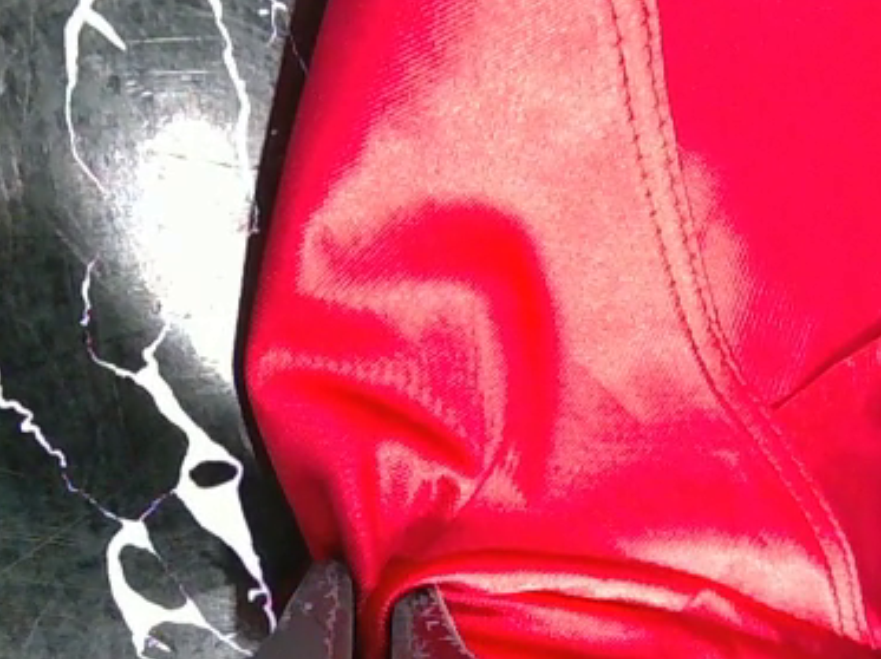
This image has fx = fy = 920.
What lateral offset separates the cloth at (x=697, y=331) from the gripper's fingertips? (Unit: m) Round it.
0.06 metres right
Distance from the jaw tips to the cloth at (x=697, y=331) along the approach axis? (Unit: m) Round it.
approx. 0.05 metres
